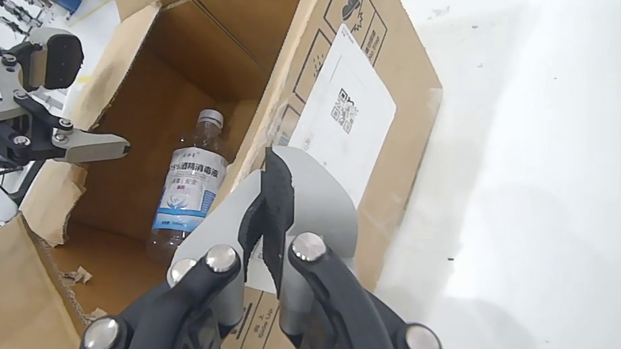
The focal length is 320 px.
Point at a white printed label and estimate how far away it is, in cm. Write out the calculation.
Pixel: (195, 176)
Edge pixels: (180, 230), (203, 149)
Apparent span = sqrt((203 - 180)^2 + (230 - 149)^2) = 84 px
Physical span: about 7.7 cm
Depth = focal length * physical span / apparent span = 320 * 7.7 / 84 = 29.3 cm
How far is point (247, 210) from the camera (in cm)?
10.6
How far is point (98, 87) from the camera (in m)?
0.29
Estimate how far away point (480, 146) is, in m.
0.22
